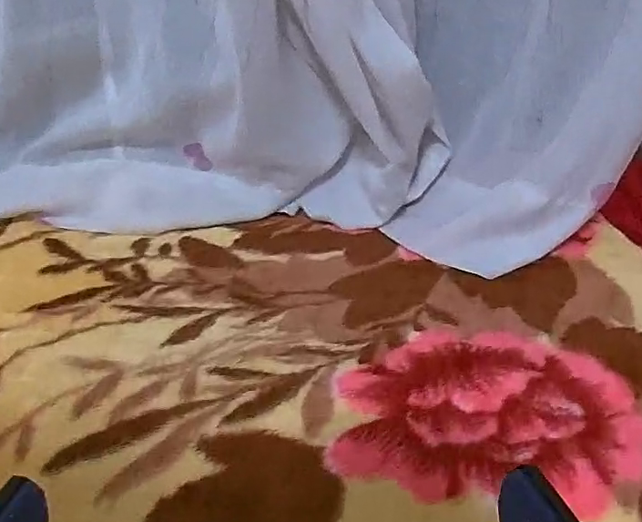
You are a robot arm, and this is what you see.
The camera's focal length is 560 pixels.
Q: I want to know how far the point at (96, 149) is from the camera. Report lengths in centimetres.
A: roughly 57.0 centimeters
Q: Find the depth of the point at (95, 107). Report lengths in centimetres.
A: roughly 54.9 centimeters
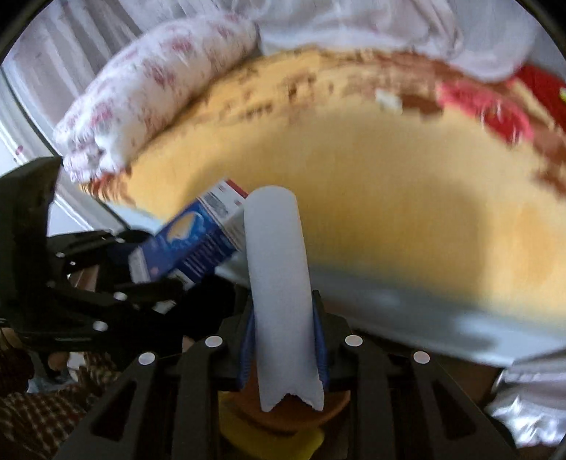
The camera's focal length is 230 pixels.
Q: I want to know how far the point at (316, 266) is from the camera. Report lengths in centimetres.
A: roughly 19.3 centimeters
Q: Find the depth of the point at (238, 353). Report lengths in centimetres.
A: roughly 7.2 centimeters
